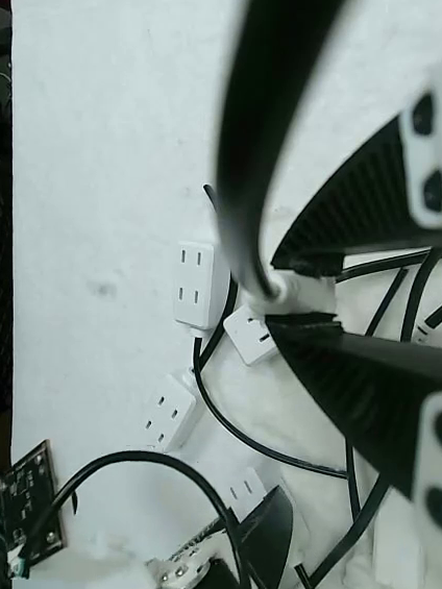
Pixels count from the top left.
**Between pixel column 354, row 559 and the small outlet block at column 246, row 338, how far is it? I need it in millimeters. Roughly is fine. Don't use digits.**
one hundred twenty-nine millimetres

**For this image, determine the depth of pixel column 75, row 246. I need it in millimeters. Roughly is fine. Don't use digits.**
three hundred fifty-seven millimetres

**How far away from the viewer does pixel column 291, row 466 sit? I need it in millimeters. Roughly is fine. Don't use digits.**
two hundred sixty-nine millimetres

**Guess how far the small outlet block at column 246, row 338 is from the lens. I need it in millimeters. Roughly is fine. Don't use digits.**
two hundred fifty millimetres

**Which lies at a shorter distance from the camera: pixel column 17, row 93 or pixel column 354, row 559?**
pixel column 354, row 559

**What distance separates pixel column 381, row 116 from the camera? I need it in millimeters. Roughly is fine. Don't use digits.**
two hundred thirteen millimetres

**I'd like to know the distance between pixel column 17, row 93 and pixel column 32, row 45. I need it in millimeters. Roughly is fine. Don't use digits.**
forty-three millimetres

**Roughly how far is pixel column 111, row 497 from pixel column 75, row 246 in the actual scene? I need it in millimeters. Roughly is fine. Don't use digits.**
two hundred millimetres

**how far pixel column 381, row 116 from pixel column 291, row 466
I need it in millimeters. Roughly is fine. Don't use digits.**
one hundred eighty-seven millimetres

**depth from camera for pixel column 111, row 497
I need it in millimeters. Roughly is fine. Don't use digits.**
three hundred seventy-seven millimetres

